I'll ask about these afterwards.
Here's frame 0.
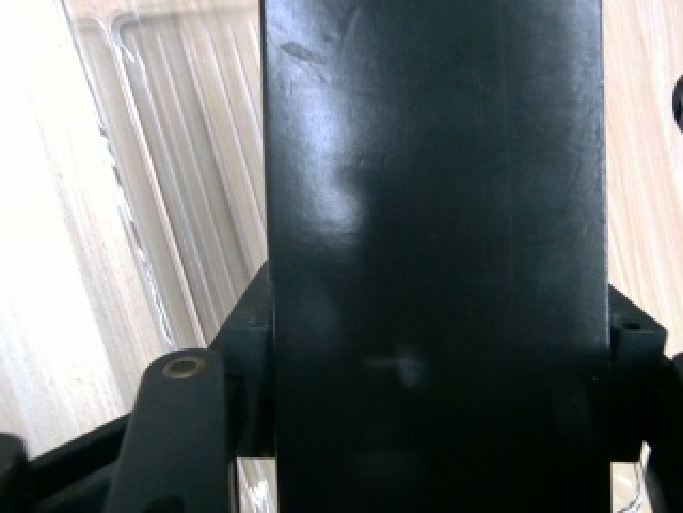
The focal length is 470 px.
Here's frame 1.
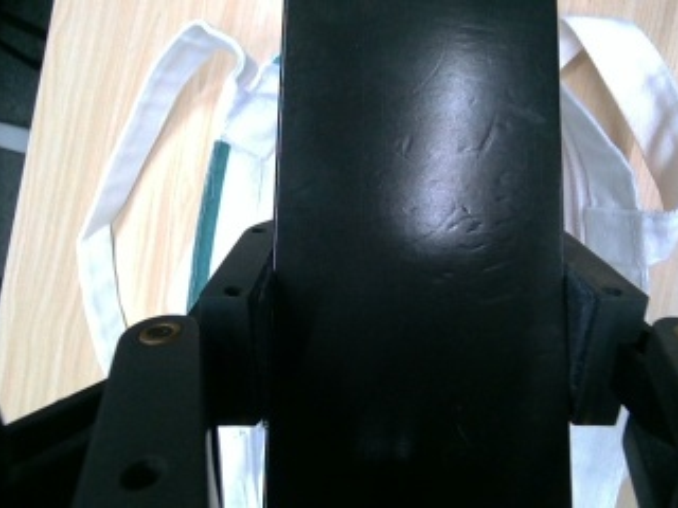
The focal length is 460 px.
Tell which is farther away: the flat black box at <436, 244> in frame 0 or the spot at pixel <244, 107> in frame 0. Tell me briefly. That would be the spot at pixel <244, 107> in frame 0.
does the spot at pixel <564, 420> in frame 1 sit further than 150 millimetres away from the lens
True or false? False.
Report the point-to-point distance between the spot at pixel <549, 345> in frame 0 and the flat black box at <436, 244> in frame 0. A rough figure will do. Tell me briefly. It comes to 22 millimetres.
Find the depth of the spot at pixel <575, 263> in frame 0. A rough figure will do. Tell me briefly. The spot at pixel <575, 263> in frame 0 sits about 66 millimetres away.
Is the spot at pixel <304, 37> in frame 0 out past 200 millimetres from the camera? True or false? False.
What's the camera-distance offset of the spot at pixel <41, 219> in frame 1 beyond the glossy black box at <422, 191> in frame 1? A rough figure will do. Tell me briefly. My estimate is 312 millimetres.
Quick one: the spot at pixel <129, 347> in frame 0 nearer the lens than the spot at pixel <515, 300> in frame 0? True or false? False.
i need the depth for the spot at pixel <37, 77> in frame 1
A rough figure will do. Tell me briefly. Approximately 1348 millimetres.
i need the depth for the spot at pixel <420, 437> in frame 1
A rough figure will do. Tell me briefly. The spot at pixel <420, 437> in frame 1 sits about 81 millimetres away.
